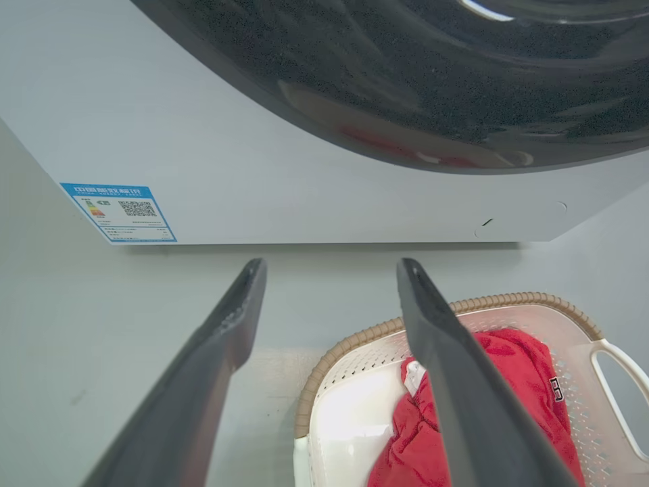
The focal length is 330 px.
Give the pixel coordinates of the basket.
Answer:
[505,298]

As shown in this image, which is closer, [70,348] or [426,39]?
[426,39]

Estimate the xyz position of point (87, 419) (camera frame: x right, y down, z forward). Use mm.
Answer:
(-242, 180, 322)

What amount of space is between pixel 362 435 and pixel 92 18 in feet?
1.307

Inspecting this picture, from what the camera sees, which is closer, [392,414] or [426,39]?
[426,39]

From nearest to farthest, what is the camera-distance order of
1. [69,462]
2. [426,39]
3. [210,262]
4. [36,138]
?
[426,39] → [36,138] → [69,462] → [210,262]

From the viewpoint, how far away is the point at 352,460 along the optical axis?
325 millimetres

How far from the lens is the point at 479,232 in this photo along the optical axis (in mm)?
441

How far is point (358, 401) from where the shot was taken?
0.355m

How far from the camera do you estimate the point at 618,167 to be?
0.326m

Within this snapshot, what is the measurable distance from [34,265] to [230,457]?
0.323m

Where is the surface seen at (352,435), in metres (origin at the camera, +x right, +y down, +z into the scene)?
(0.031, 0.205, 0.337)

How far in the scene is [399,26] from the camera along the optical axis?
0.165 meters

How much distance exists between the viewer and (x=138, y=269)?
410mm

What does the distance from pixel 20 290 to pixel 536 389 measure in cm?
57.7

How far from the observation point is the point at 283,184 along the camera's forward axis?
0.309 meters

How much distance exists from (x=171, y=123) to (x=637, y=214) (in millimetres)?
914

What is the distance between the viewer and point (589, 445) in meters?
0.296
